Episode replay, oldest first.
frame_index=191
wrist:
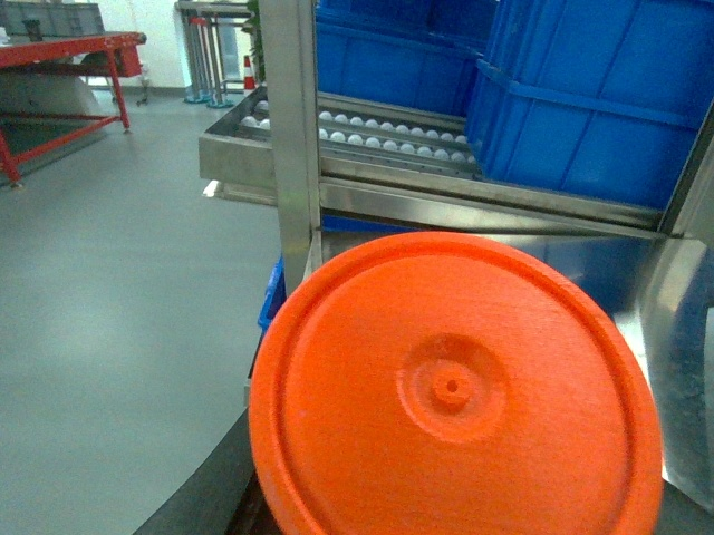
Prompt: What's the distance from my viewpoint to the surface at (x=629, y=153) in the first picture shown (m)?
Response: 0.737 m

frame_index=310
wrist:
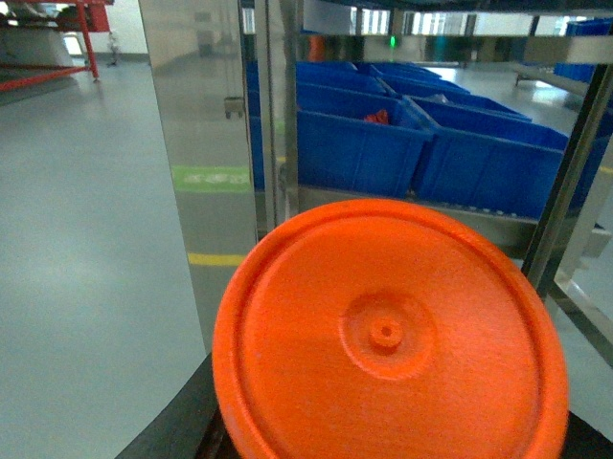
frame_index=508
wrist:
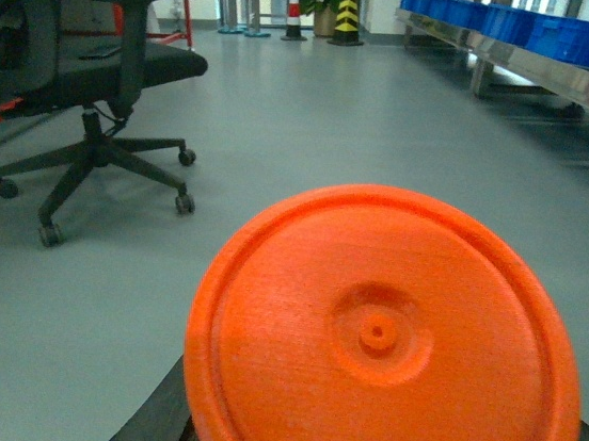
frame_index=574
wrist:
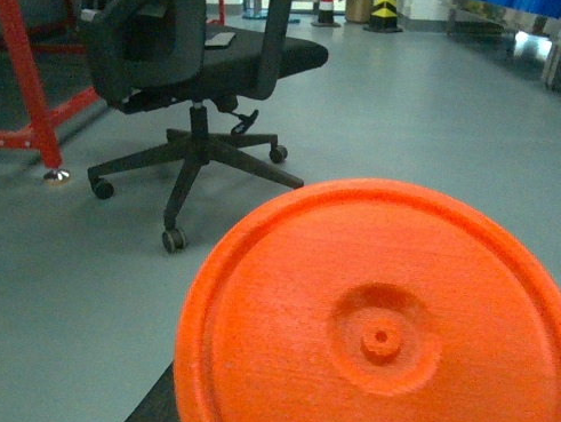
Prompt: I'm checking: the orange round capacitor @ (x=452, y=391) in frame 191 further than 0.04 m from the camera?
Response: Yes

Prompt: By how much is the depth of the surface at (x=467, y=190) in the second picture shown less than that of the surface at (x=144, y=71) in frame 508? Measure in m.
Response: 0.221 m

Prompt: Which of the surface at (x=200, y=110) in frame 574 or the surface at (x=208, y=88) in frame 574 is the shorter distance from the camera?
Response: The surface at (x=208, y=88) in frame 574

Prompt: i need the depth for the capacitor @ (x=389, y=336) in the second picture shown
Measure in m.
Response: 0.066 m

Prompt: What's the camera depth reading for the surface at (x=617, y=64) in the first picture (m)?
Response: 0.671 m

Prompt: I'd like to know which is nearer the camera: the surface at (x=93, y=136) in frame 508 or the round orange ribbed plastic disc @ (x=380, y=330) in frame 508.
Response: The round orange ribbed plastic disc @ (x=380, y=330) in frame 508

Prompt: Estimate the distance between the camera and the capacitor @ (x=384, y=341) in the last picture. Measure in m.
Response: 0.063 m

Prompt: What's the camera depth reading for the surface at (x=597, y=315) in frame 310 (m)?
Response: 0.733 m

